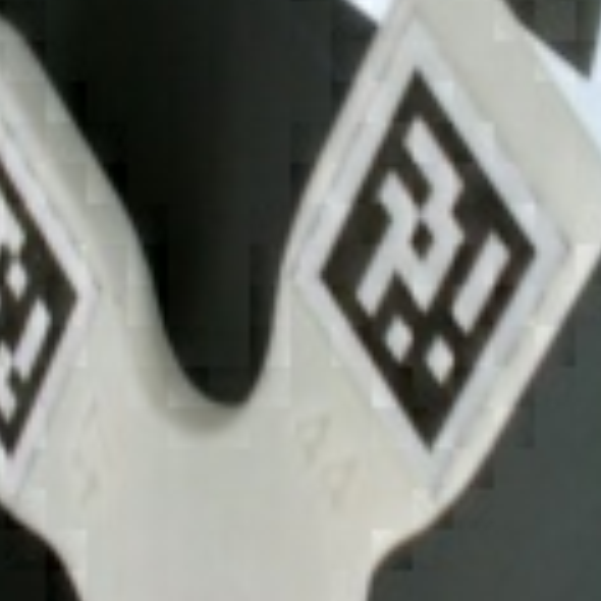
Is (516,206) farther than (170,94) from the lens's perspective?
No

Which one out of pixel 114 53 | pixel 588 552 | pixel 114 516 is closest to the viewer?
pixel 114 516

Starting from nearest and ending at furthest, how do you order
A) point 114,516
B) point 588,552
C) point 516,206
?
point 516,206 < point 114,516 < point 588,552

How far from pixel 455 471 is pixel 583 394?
0.08m

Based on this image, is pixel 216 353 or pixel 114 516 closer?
pixel 114 516

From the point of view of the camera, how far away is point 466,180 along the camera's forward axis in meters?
0.10

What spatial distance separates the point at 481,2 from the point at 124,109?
71 mm

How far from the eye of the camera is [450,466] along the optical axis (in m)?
0.10

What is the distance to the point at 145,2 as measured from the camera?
0.479ft

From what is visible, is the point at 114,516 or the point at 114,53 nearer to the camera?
the point at 114,516

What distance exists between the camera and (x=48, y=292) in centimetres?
12.0

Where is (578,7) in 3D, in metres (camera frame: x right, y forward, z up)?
(0.057, 0.168, 0.033)

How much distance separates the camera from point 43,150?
0.392 ft

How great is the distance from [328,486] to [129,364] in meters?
0.03

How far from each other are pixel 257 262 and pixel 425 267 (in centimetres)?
5.6

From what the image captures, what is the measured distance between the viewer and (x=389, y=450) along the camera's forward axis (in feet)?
0.35

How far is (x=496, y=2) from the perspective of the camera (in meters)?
0.10

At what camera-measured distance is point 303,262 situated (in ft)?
0.35

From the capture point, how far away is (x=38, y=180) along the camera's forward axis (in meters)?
0.12

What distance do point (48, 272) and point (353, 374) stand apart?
0.05 meters

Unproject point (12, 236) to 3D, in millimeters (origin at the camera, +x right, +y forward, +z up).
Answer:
(-43, 121, 5)

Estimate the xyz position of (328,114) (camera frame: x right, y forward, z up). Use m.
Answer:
(0.005, 0.155, 0.020)
